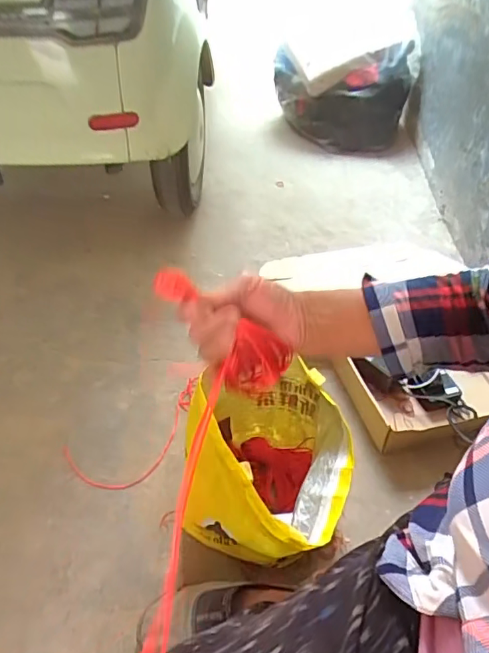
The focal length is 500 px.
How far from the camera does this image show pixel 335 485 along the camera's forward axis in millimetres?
632

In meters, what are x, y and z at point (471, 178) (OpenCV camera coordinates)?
(0.547, -0.356, 1.199)

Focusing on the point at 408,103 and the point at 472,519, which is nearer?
the point at 472,519

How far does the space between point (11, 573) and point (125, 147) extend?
0.80 meters

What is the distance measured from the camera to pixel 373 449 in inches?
34.22

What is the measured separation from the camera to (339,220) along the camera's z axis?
1.33 meters

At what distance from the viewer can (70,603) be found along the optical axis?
2.238 feet

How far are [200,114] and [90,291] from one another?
0.75m

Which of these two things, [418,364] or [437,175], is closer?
[418,364]

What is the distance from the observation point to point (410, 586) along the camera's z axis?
0.32 m

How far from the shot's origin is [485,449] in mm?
303

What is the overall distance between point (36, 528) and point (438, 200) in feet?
4.07

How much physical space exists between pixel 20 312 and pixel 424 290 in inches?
35.42

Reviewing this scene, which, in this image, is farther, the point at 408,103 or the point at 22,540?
the point at 408,103

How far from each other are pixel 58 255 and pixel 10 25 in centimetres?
47.2

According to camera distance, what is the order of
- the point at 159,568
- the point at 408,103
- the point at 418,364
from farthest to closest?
the point at 408,103, the point at 159,568, the point at 418,364

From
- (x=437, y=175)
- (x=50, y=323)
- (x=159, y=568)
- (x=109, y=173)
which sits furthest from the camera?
(x=437, y=175)

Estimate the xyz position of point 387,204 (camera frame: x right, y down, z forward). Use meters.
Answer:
(0.403, -0.343, 1.402)

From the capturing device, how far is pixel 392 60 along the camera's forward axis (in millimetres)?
1454

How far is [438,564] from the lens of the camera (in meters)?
0.31

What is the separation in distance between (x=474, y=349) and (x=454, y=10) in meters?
1.27

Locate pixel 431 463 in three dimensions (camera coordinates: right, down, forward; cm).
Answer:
(32.1, 23.6, 85.5)

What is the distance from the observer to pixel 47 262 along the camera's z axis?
3.821 feet
